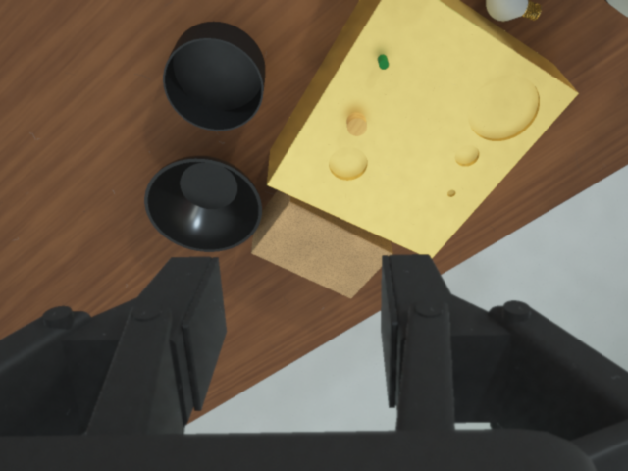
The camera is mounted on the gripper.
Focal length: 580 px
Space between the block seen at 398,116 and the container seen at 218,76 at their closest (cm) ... 3 centimeters
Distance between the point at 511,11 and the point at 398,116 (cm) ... 11 centimeters
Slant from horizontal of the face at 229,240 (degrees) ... 70°
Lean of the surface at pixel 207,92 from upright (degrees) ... 90°
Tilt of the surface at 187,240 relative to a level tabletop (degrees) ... 70°
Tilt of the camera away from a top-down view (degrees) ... 39°
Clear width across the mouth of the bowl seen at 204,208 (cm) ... 9 centimeters
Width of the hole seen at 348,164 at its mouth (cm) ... 3 centimeters
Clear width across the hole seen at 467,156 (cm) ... 2 centimeters
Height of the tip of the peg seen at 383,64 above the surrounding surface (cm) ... 1 centimeter
